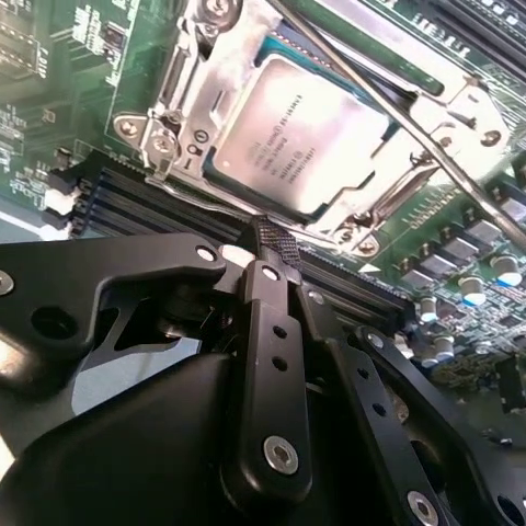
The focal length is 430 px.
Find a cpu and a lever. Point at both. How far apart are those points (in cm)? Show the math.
Cpu: pixel (290, 138), depth ≈ 12.5 cm
Lever: pixel (449, 166), depth ≈ 12.1 cm
Gap across the image ≈ 4.5 cm
Depth gap = 12.5 − 12.1 = 0.4 cm
Distance = √(gap across the image² + depth gap²) = √(4.5² + 0.4²) = 4.5 cm
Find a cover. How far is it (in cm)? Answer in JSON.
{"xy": [230, 65], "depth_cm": 11.2}
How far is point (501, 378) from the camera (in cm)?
20.2
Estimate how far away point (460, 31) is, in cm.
10.2
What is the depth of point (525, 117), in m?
0.12
